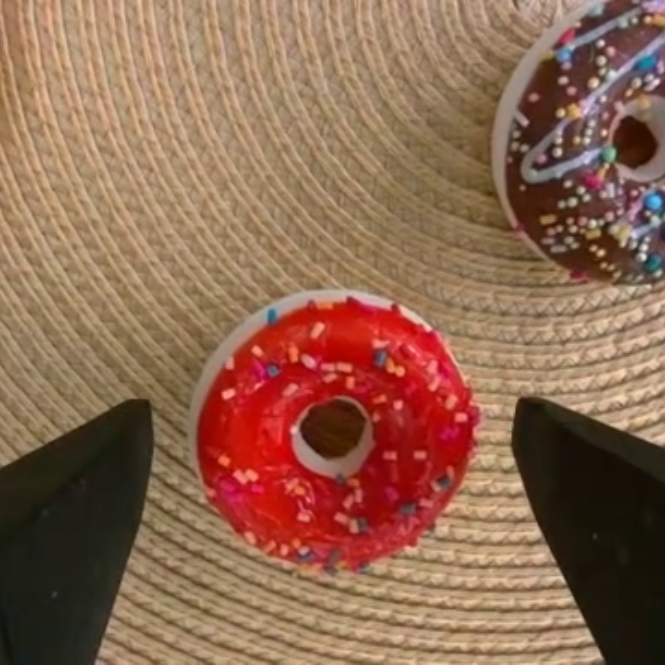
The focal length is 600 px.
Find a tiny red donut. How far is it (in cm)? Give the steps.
Position in the image: (333, 348)
Opposite edges: (240, 535), (423, 322)
Span in pixels = √((423 - 240)² + (535 - 322)²) = 281 px
Real span ≈ 4.9 cm
Distance = focal length · real span / span in pixels = 600 · 4.9 / 281 = 10.5 cm
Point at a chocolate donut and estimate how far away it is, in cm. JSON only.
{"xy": [645, 122], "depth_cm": 10.6}
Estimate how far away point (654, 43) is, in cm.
9.3
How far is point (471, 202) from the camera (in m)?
0.115
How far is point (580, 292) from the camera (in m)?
0.119
